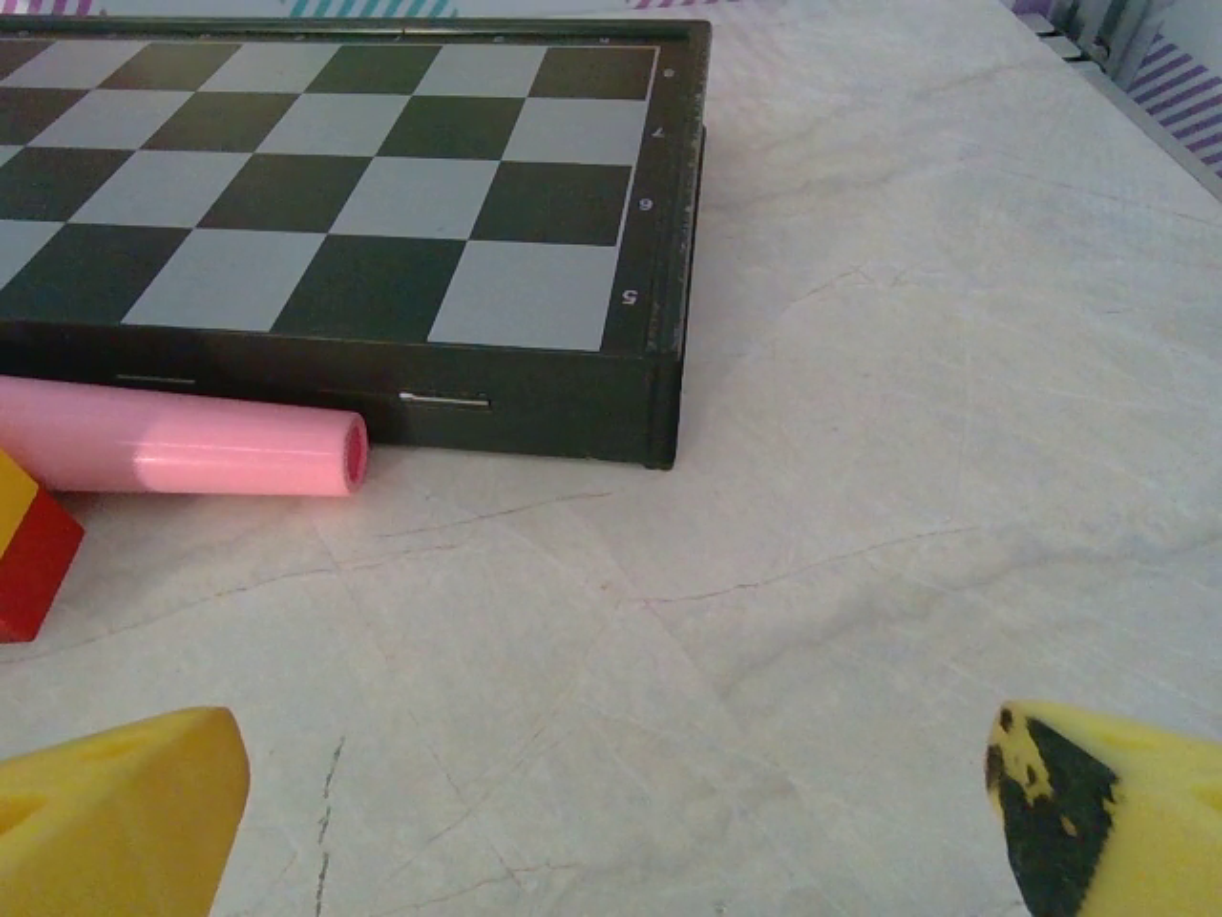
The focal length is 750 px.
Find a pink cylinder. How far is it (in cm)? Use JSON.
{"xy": [182, 461], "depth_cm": 18.2}
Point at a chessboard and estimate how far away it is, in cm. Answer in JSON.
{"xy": [346, 191], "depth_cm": 21.7}
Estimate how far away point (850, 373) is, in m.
0.219
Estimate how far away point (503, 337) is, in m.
0.175
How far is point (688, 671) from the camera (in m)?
0.164
